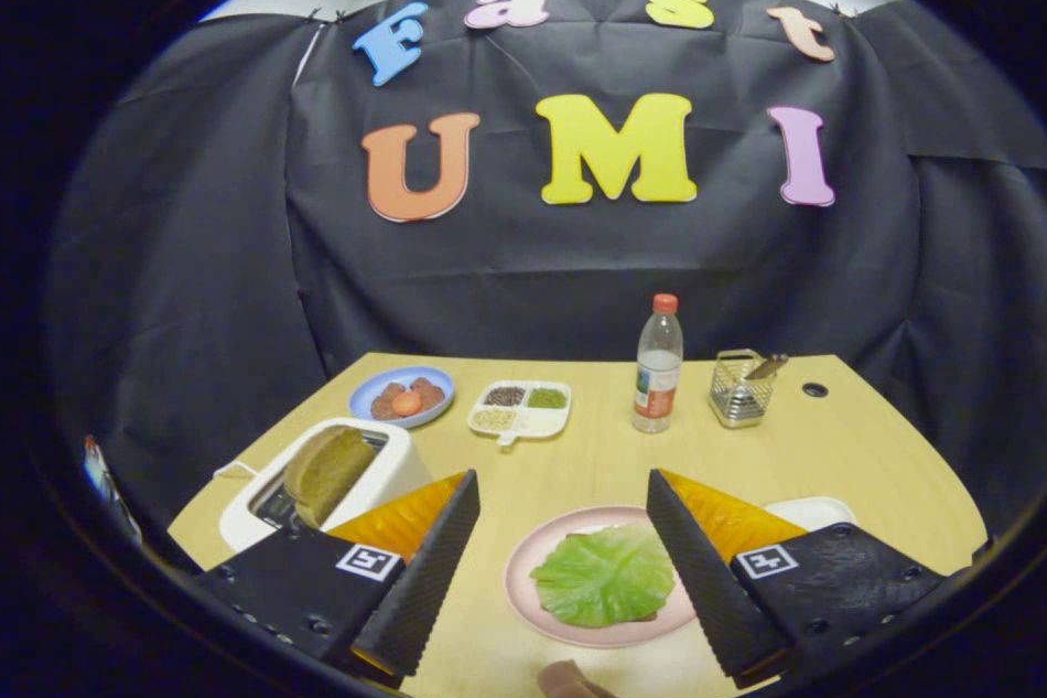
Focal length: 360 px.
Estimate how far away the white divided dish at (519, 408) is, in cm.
59.2
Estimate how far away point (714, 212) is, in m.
0.753
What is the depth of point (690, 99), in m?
0.652
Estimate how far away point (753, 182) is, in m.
0.707
